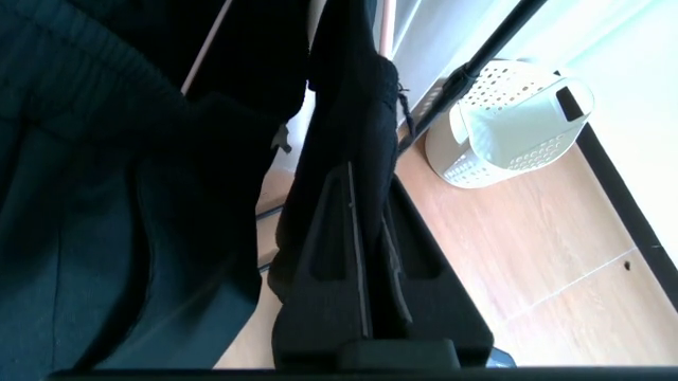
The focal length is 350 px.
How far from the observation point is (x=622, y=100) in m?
1.242

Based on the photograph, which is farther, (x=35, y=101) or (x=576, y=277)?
(x=576, y=277)

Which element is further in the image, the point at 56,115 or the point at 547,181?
the point at 547,181

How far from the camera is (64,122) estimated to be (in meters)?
0.120

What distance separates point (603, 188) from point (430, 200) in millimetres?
776

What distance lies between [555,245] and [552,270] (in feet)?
0.337

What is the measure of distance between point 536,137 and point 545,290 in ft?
1.922

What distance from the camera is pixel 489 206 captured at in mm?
1351

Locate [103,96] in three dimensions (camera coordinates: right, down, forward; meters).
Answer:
(-0.084, -0.034, 0.124)

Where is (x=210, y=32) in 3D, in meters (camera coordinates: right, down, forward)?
(-0.089, -0.113, 0.244)

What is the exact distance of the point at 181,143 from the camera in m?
0.176

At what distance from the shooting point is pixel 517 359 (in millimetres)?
1213

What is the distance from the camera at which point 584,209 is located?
1.405 metres

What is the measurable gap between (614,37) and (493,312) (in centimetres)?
105.3

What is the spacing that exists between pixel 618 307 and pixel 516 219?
0.512 metres

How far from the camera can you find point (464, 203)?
1.339 meters

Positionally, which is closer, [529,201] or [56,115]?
[56,115]

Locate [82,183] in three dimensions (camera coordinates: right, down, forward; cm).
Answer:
(-10.3, -0.3, 13.9)

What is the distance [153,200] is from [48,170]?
0.157 feet

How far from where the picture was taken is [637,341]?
128.9 centimetres

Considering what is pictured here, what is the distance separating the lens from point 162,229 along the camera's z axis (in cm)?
17.3
